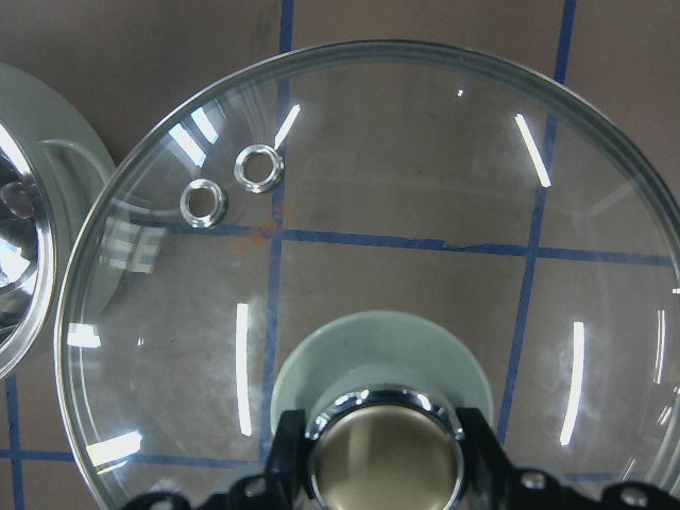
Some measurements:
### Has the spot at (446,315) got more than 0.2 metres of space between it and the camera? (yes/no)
yes

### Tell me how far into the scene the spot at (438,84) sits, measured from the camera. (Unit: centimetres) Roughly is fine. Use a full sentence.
From where the picture was taken, the spot at (438,84) is about 20 centimetres away.

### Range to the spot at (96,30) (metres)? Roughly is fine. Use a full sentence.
In camera coordinates, the spot at (96,30) has a depth of 0.40 metres.

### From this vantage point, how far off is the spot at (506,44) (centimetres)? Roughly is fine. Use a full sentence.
The estimated depth of the spot at (506,44) from the camera is 42 centimetres.

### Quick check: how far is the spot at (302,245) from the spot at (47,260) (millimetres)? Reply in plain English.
Straight-line distance, the spot at (302,245) to the spot at (47,260): 176 millimetres.

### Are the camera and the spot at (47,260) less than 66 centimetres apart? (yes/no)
yes

